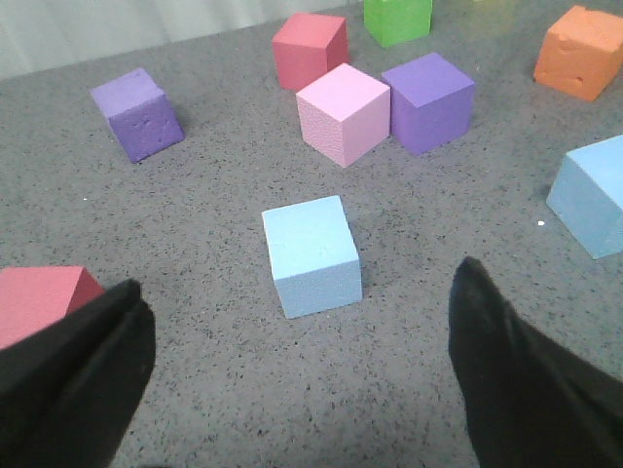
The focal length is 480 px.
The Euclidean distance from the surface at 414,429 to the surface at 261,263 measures 169 millimetres.
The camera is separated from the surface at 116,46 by 626 millimetres.
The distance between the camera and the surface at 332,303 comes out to 355 millimetres.
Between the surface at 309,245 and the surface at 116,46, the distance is 456 millimetres.
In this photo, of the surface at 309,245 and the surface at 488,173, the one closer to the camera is the surface at 309,245.
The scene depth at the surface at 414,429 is 303 millimetres.
